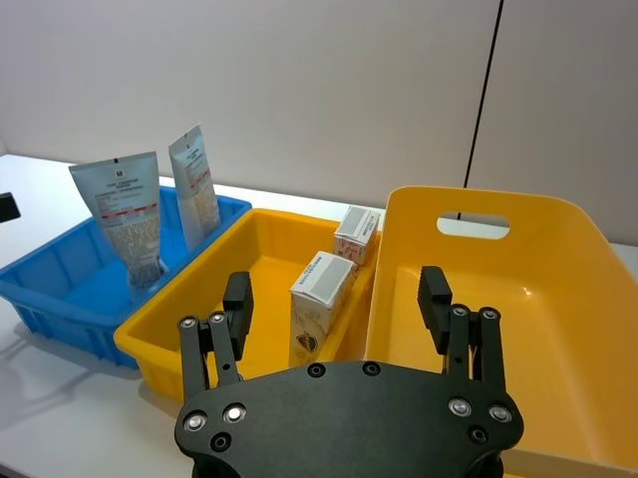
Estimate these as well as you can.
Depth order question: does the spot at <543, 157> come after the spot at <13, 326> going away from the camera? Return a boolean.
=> True
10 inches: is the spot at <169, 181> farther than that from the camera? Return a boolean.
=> True
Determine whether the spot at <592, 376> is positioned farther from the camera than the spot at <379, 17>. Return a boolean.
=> False
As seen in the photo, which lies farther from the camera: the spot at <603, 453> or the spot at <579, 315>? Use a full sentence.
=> Given the spot at <603, 453> and the spot at <579, 315>, the farther one from the lens is the spot at <579, 315>.
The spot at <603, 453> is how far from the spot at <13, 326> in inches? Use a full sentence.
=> The actual distance between the spot at <13, 326> and the spot at <603, 453> is close to 22.2 inches.
